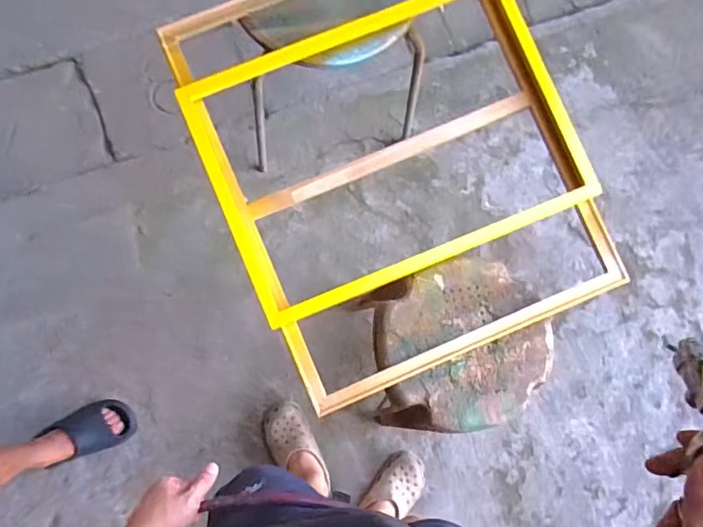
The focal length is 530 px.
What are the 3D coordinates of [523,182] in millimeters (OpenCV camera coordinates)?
(474, -214, 1500)

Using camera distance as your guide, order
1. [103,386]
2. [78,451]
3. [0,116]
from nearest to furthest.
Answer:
[78,451] < [103,386] < [0,116]

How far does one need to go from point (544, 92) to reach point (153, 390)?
43.43 inches

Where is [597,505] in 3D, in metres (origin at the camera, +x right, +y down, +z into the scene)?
(0.632, 0.626, 1.304)

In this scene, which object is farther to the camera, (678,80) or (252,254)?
(678,80)

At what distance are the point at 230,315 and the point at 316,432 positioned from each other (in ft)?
1.240

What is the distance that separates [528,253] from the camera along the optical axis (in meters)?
1.467

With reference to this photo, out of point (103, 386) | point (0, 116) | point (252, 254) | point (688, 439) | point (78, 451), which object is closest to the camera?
point (688, 439)

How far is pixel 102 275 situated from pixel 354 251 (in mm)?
649

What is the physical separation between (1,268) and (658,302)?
1.709 m

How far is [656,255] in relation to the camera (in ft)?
4.831

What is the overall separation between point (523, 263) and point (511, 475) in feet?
1.854

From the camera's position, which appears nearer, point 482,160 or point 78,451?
point 78,451

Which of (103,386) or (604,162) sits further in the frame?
(604,162)

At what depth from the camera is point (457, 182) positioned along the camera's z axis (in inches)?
58.92

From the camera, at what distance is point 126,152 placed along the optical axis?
144.2cm

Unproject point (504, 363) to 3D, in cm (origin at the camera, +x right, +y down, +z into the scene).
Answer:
(27.5, 18.3, 94.1)

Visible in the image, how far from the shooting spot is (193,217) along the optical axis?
4.653 ft

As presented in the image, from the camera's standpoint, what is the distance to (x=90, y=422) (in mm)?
1298

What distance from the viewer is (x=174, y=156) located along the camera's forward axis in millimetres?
1451

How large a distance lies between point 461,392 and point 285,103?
0.898 m

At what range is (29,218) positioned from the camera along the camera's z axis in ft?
4.484

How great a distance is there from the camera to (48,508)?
1216 millimetres
